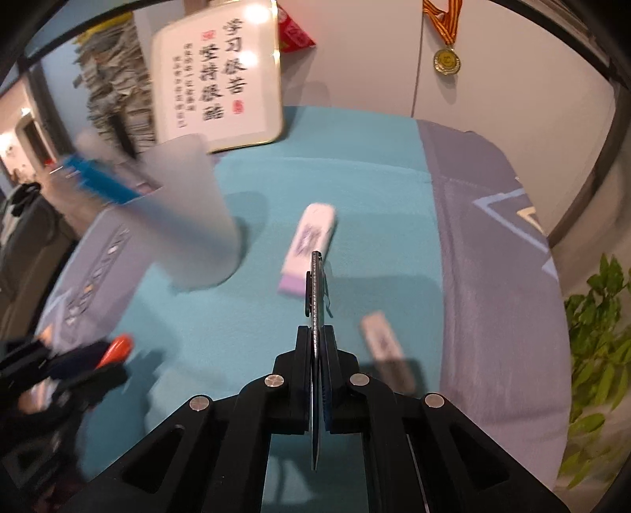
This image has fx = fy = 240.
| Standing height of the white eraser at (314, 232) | 1.9 cm |
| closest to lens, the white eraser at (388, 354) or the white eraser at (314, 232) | The white eraser at (388, 354) |
